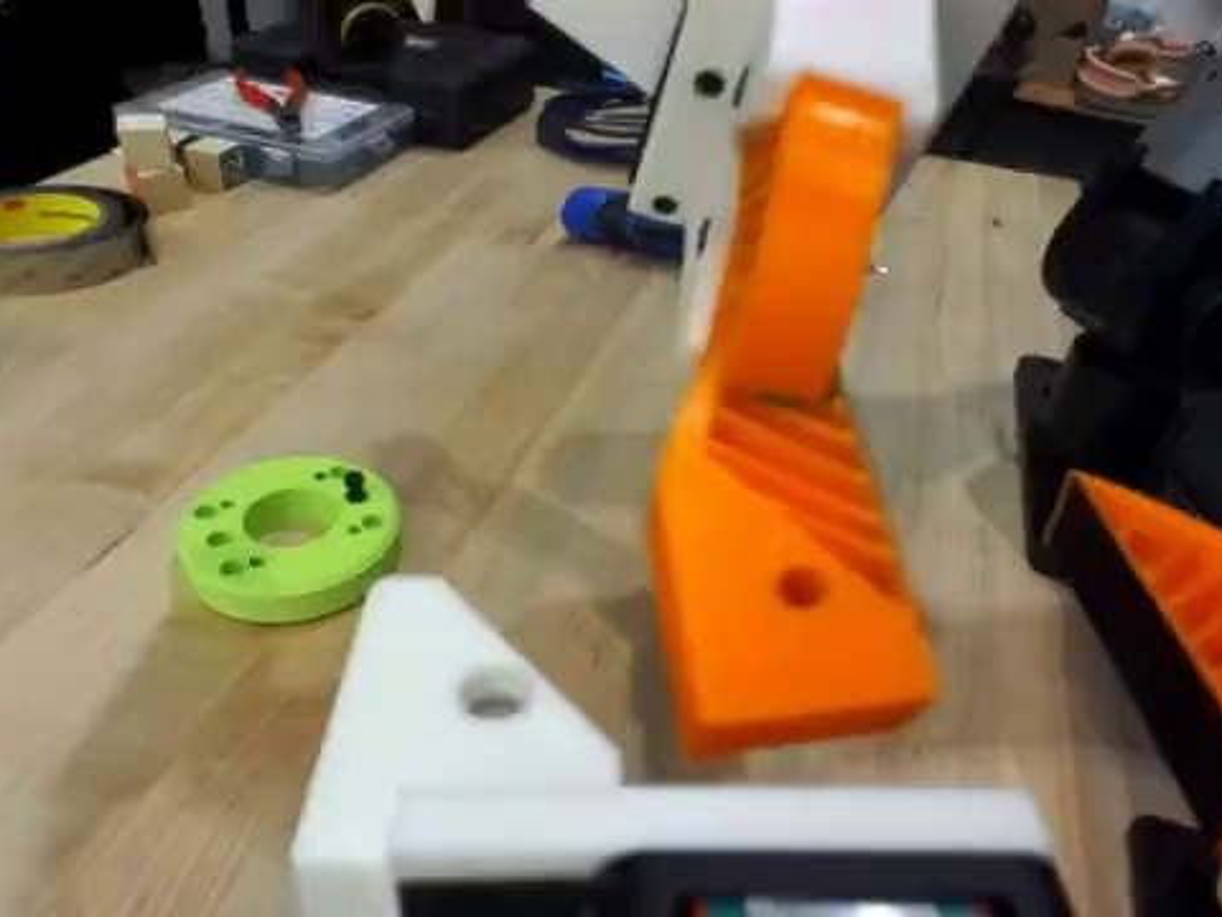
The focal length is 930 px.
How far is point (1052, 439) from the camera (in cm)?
47.7
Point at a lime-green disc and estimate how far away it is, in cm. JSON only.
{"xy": [288, 531], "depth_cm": 40.4}
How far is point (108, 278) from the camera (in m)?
0.569
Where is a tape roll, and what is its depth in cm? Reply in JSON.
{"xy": [29, 240], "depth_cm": 57.5}
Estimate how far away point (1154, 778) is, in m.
0.341
